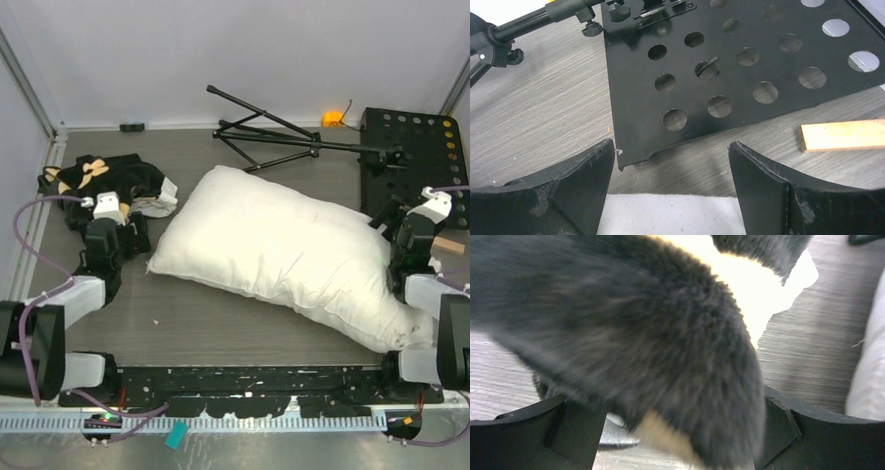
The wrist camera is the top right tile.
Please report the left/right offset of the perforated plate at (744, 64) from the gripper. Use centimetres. Probably 7.6cm to the right.
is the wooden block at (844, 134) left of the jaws No
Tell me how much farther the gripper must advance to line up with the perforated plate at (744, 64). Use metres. The perforated plate at (744, 64) is 0.105m ahead.
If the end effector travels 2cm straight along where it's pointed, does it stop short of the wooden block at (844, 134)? Yes
